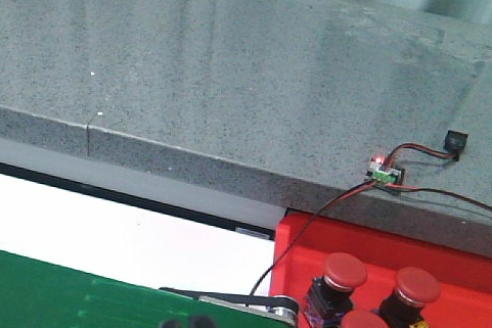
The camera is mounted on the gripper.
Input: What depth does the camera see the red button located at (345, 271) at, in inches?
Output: 16.9
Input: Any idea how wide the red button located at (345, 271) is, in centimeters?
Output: 3.4
